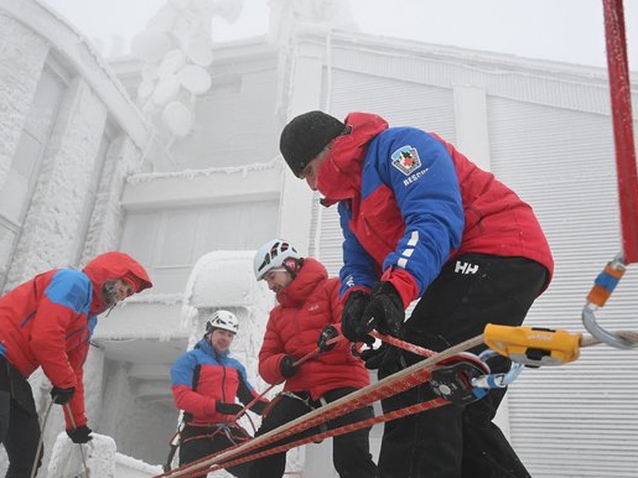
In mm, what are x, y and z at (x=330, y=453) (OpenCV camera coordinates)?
(160, 3133, 8415)

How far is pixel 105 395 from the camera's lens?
459 inches

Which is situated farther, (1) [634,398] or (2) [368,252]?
(1) [634,398]

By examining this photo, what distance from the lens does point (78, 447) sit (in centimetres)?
449

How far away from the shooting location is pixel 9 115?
34.0 feet

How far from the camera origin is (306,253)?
9.47 meters

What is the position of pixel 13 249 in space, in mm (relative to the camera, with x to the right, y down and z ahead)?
(-5694, 195, 10512)

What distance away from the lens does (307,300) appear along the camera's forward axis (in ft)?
12.5

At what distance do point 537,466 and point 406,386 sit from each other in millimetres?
6650

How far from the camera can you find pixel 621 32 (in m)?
1.04

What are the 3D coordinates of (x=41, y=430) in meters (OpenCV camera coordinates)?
(-1.82, 1.25, 3.69)

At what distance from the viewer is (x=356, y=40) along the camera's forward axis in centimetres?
1156

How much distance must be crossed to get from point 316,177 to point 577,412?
654 cm

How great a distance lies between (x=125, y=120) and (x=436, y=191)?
13079 millimetres

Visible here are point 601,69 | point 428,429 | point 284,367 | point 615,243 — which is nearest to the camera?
point 428,429

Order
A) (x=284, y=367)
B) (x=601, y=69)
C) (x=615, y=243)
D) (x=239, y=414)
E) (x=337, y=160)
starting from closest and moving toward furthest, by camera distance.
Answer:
1. (x=337, y=160)
2. (x=284, y=367)
3. (x=239, y=414)
4. (x=615, y=243)
5. (x=601, y=69)

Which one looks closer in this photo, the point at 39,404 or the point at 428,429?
the point at 428,429

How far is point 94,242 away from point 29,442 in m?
9.55

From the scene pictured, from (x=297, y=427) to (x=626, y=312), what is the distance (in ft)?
24.6

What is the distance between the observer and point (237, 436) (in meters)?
4.68

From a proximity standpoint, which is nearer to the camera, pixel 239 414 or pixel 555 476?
pixel 239 414

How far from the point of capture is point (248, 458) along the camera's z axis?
2548mm

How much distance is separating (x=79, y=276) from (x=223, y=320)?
1706mm
